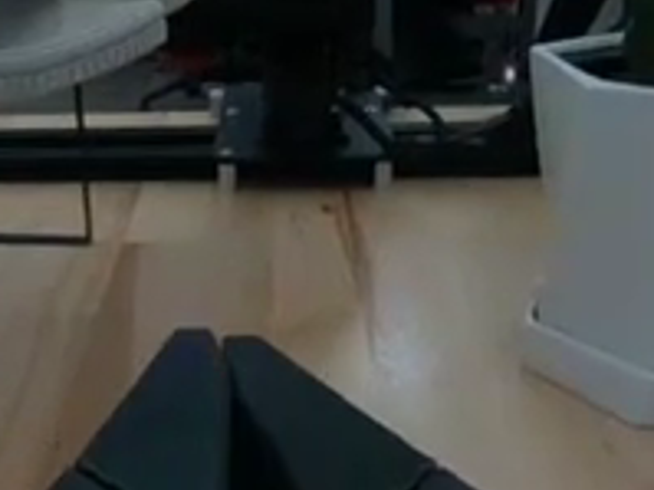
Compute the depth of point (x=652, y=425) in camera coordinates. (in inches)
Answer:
About 18.6 inches.
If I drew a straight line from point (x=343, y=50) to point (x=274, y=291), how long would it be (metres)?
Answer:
About 0.226 metres.
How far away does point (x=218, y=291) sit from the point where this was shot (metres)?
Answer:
About 0.590 metres.
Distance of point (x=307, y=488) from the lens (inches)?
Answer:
About 2.9 inches.
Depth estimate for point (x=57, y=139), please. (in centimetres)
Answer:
About 80.3 centimetres.
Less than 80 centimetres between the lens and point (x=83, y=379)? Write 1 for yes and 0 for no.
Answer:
1
